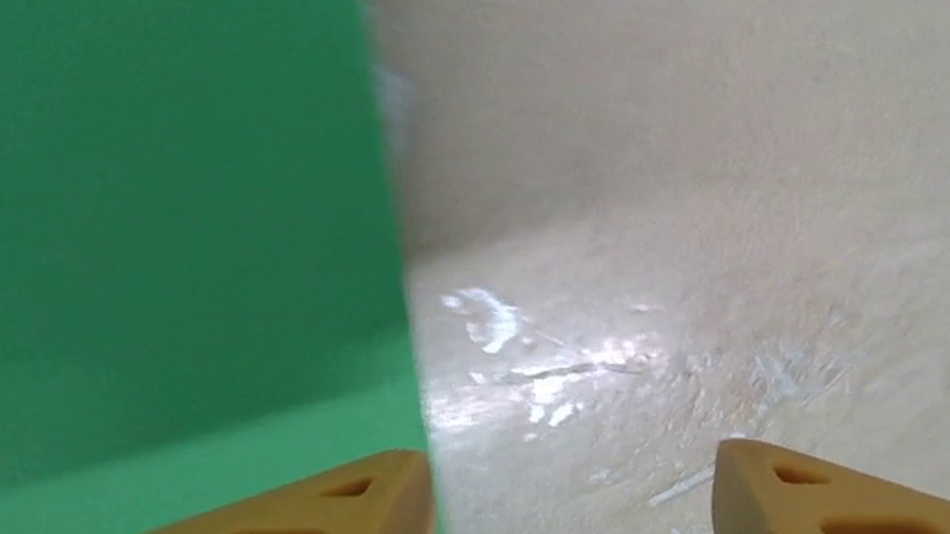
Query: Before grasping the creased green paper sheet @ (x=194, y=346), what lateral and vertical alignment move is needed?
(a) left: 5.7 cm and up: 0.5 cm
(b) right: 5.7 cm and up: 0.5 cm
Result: (a) left: 5.7 cm and up: 0.5 cm
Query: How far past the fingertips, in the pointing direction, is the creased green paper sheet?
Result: 2.0 cm
